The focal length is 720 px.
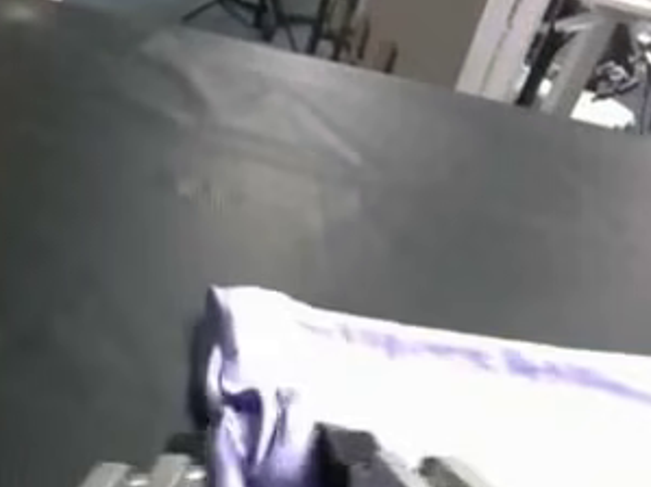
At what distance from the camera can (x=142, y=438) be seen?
8.64 inches

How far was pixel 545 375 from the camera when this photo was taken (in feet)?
0.965

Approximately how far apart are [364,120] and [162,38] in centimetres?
16.5

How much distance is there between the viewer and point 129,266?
0.960 feet

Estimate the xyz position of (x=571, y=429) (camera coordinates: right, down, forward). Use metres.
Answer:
(0.093, 0.072, 0.283)

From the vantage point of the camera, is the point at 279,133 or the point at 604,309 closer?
the point at 604,309

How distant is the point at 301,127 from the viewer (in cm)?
46.8

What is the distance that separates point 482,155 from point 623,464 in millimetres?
279

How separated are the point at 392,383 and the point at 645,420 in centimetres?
9.9

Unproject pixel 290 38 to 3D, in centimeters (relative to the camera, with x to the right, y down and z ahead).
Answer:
(-17.4, -95.8, 339.1)

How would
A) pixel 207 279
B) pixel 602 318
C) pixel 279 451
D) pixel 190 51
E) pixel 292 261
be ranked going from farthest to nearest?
pixel 190 51 > pixel 602 318 > pixel 292 261 > pixel 207 279 > pixel 279 451

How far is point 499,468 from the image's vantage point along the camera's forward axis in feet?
0.852

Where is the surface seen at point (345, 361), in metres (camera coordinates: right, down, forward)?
(0.007, 0.044, 0.269)

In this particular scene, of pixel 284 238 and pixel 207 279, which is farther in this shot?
pixel 284 238

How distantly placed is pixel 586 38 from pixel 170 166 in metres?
1.409

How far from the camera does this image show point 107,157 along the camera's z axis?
14.26 inches

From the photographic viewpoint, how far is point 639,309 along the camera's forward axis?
0.396 meters

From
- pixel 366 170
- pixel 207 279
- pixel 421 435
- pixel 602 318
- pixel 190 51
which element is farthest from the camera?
pixel 190 51

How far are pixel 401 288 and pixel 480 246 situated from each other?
0.078m

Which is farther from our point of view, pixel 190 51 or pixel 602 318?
pixel 190 51

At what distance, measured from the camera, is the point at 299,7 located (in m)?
3.640

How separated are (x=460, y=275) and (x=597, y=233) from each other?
13.6 centimetres

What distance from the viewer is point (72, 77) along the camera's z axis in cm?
43.3
